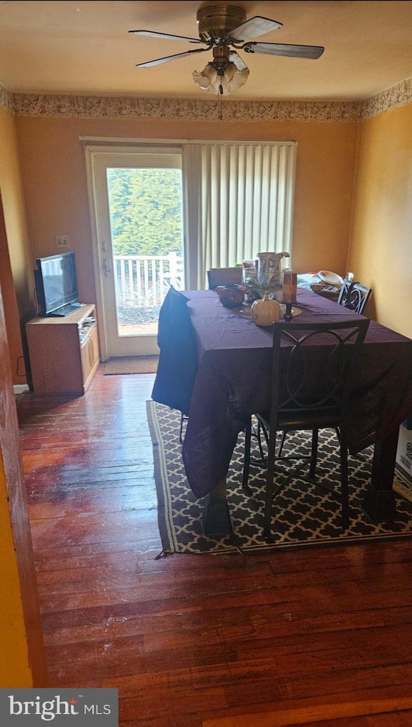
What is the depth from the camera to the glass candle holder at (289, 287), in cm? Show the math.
Edges: (289, 270), (289, 304)
True size across the line of sight ≈ 17.0 cm
Size in pixels = 304 - 270 = 34 px
Focal length ≈ 470 px
Depth = focal length * true size / size in pixels = 470 * 17.0 / 34 = 235.0 cm
